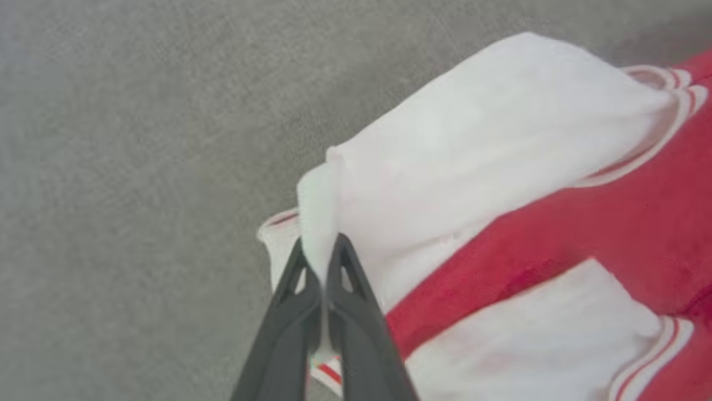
> Can you tell if pixel (53,252) is more than 10 centimetres away from the camera?
yes
> I'm wondering how far pixel (77,355) is from pixel (263,29).
20.8 centimetres
> the depth at pixel (483,336)?
19.6 centimetres
> Find the depth of pixel (268,273).
19.4 centimetres
> How distant is pixel (196,216) from pixel (483,336)?
16.1 centimetres
> the depth at pixel (196,216)?
19.5 centimetres
> At what distance from the camera does pixel (47,93) appear?
20.2 centimetres
